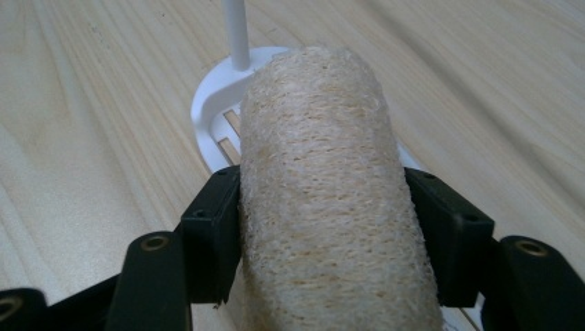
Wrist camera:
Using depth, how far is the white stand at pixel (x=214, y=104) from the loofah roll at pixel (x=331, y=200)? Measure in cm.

8.6cm.

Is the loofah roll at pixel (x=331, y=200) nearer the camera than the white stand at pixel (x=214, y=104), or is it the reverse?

The loofah roll.

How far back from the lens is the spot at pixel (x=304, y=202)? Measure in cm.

5.8cm.

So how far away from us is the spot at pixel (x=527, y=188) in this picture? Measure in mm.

134mm.

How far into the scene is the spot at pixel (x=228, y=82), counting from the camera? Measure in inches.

5.0in.

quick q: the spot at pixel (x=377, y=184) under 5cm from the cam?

Nope.

